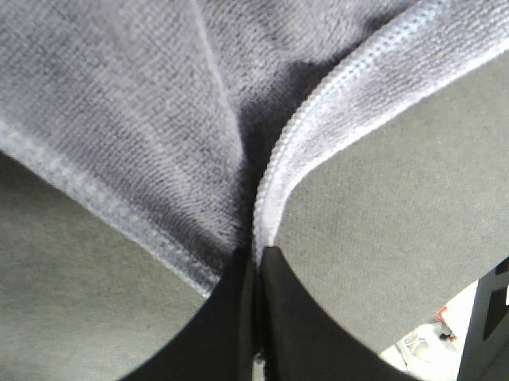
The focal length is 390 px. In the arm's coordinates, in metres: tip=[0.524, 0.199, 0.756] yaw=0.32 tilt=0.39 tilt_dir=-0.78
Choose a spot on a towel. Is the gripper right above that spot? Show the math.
Towel: at (143, 119)
Going straight down, the gripper lands at: (245, 243)
Error right in the picture ~ -0.026 m
Error up in the picture ~ 0.045 m
Picture right, in the arm's axes = (cos(yaw), sin(yaw)) = (cos(0.32), sin(0.32)) = (0.949, 0.315)
Picture up, in the arm's axes = (-sin(yaw), cos(yaw)) = (-0.315, 0.949)
Move = error right * picture right + error up * picture up = -0.026 * (0.949, 0.315) + 0.045 * (-0.315, 0.949) = (-0.039, 0.035) m
Goal = tip + move = (0.524, 0.199) + (-0.039, 0.035) = (0.485, 0.234) m
Distance to move = sqrt((-0.039)**2 + 0.035**2) = 0.052 m
Lined up (within 0.02 m)? 0.052 >= 0.02, so no
